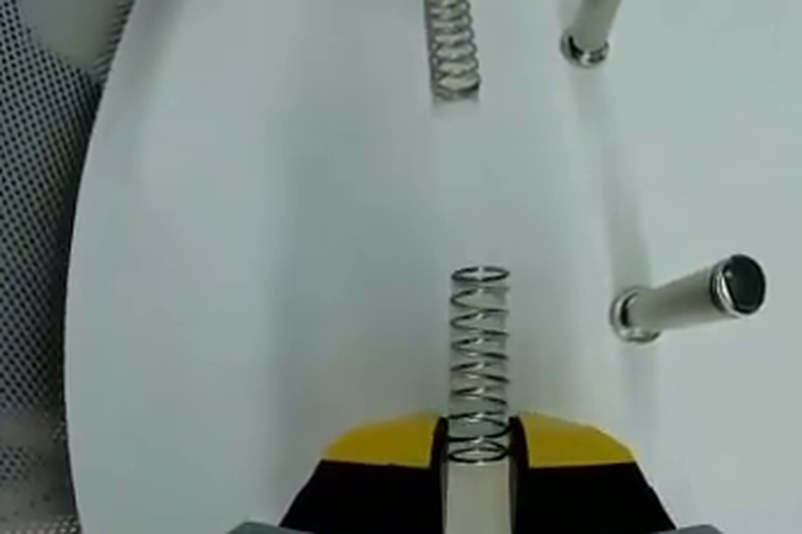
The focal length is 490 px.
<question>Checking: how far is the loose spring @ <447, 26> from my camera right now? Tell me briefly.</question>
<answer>16.1 centimeters.</answer>
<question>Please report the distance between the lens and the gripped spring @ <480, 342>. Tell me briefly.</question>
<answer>12.9 centimeters from the camera.</answer>
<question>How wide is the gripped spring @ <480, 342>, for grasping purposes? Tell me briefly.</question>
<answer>Just about 1.5 centimeters.</answer>
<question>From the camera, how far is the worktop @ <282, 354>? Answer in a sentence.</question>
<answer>It's about 12.9 centimeters away.</answer>
